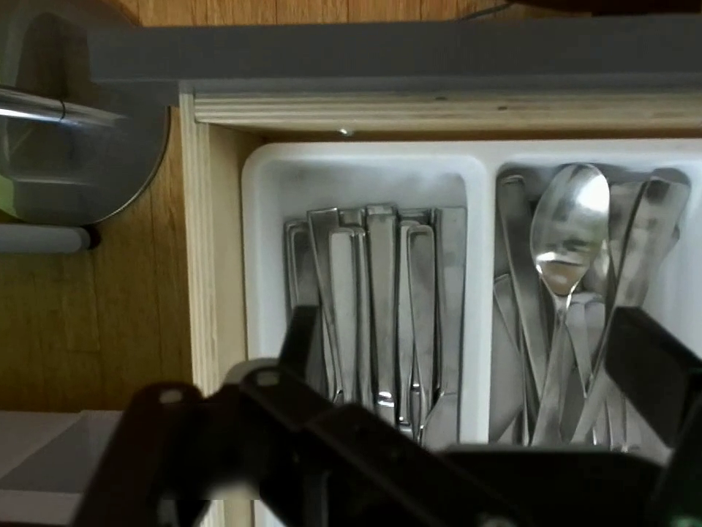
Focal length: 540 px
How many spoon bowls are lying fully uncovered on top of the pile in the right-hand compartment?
There is one spoon bowl fully uncovered on top.
Straight-line distance, the spoon at (x=568, y=227) to the point at (x=292, y=274) (mm)?
152 mm
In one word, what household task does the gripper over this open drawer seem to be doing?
Sorting
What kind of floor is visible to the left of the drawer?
It is a brown floor that looks like wood.
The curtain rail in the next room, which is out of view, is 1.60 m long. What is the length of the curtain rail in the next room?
1.60 m
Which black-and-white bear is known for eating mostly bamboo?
The giant panda
